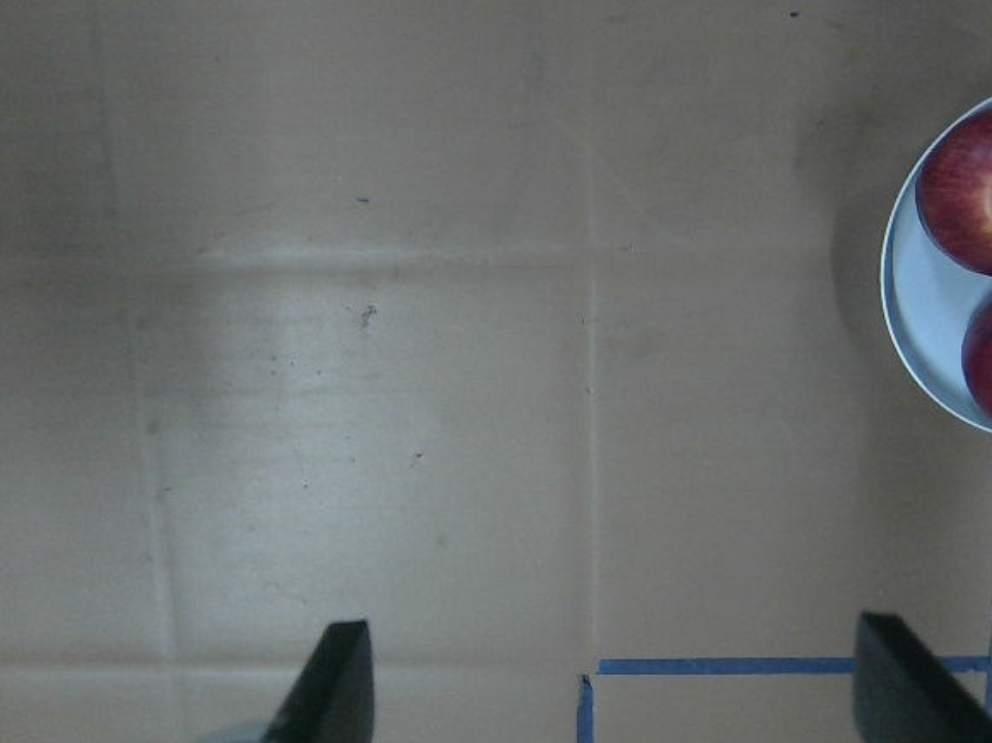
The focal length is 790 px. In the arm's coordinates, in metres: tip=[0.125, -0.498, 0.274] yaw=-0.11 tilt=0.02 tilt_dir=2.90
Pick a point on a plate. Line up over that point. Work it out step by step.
Plate: at (931, 298)
Where the gripper would land: (586, 409)
Gap right in the image ≈ 0.176 m
Gap up in the image ≈ 0.058 m
Image right, in the arm's axes = (cos(yaw), sin(yaw)) = (cos(-0.11), sin(-0.11)) = (0.994, -0.110)
Image up, in the arm's axes = (-sin(yaw), cos(yaw)) = (0.110, 0.994)
Move = gap right · image right + gap up · image up = 0.176 · (0.994, -0.110) + 0.058 · (0.110, 0.994) = (0.181, 0.038) m
Goal = tip + move = (0.125, -0.498) + (0.181, 0.038) = (0.306, -0.460) m
Length of the move = √(0.181² + 0.038²) = 0.185 m
Lined up before the move (within 0.02 m)? 0.185 ≥ 0.02, so no
